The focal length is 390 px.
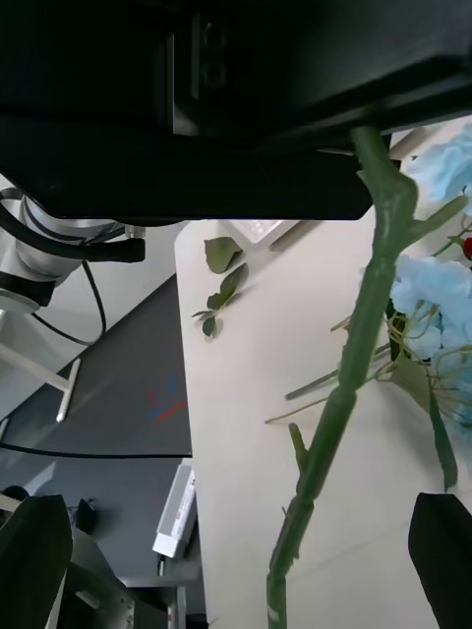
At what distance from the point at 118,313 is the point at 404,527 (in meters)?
2.854

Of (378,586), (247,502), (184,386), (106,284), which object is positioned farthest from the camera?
(106,284)

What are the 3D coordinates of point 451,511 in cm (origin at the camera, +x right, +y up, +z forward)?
(5.0, -4.4, 8.6)

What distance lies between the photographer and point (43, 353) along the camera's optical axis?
3.057m

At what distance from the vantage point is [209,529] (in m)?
0.430

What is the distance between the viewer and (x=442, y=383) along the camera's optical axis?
0.299m

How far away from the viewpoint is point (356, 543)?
12.64 inches

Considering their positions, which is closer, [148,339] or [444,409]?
[444,409]

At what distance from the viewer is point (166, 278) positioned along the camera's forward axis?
9.420ft

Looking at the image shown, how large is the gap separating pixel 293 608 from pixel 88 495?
198.1cm

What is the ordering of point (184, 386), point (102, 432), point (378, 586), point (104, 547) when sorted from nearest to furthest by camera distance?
1. point (378, 586)
2. point (104, 547)
3. point (184, 386)
4. point (102, 432)

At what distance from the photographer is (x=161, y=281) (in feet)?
9.432

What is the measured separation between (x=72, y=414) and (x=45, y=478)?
444 mm

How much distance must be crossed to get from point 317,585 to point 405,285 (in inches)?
10.26

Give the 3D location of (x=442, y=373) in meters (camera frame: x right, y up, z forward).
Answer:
(0.164, -0.045, 0.297)

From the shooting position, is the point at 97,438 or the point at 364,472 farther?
the point at 97,438

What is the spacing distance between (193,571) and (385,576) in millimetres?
1222

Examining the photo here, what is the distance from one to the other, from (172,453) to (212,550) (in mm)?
1421

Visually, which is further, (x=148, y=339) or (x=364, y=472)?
(x=148, y=339)

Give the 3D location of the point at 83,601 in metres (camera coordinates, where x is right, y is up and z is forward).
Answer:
(-0.189, -0.367, 0.490)

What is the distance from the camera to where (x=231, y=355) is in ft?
1.925

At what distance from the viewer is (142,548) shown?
1.534 metres

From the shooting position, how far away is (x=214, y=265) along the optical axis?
776 millimetres
